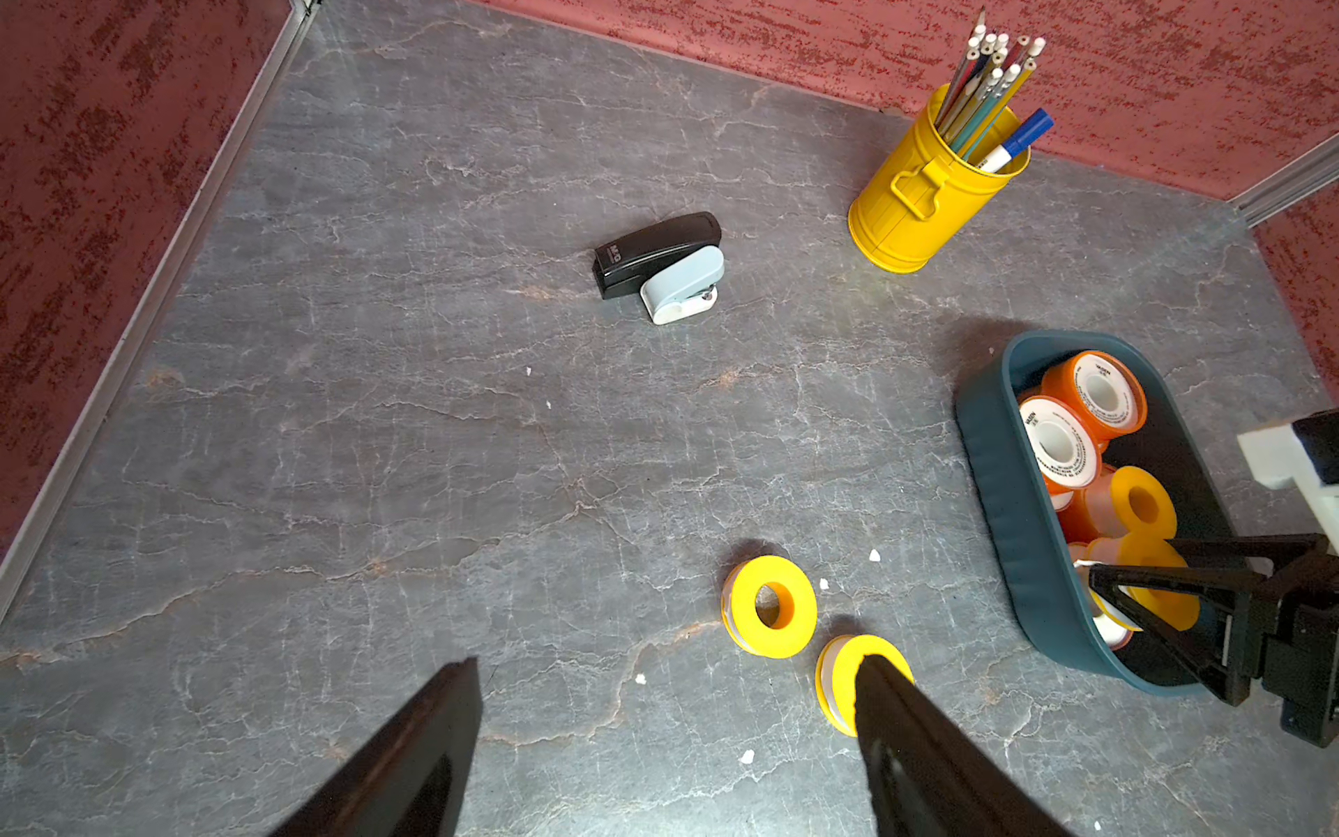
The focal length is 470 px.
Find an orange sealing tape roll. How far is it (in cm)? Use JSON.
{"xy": [1090, 381], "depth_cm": 39.8}
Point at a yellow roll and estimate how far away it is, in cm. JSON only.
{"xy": [778, 640], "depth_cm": 29.5}
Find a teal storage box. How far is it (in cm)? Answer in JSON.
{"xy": [1048, 594], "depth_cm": 32.4}
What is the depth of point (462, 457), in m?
0.317
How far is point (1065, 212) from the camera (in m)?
0.548
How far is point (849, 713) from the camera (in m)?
0.290
